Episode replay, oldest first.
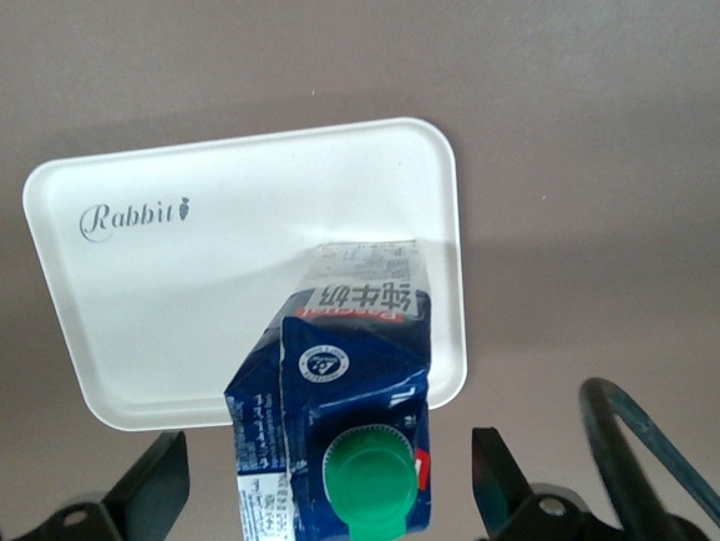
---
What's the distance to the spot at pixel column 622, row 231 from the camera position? 34.0 centimetres.
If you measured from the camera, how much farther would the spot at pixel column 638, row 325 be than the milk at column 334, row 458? It's 20.5 centimetres farther away.
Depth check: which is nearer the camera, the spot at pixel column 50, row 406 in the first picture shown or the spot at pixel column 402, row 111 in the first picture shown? The spot at pixel column 402, row 111 in the first picture shown.
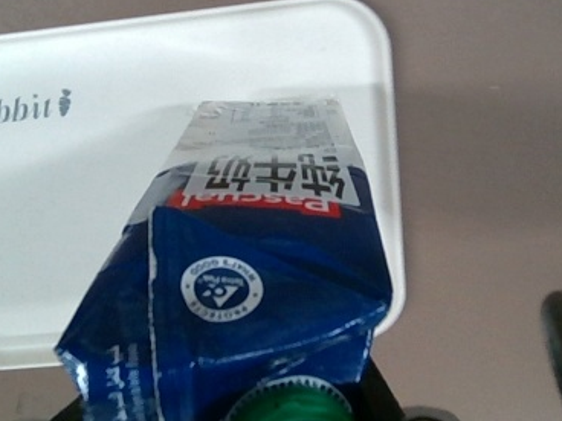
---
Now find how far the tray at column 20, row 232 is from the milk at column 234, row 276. The distance is about 29.8 centimetres.
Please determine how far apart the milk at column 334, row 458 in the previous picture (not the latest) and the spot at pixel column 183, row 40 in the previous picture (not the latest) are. Close to 28.3 centimetres.
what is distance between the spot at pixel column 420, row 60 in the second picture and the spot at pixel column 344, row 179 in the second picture Looks like 20.4 centimetres.
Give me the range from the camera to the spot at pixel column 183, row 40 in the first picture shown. I'd say 31.1 centimetres.
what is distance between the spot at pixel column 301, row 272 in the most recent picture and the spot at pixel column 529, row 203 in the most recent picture approx 29.3 centimetres
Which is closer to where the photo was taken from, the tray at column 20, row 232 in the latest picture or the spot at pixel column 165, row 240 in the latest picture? It's the spot at pixel column 165, row 240 in the latest picture.
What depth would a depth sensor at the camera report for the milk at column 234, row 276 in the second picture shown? That's 11.5 centimetres.
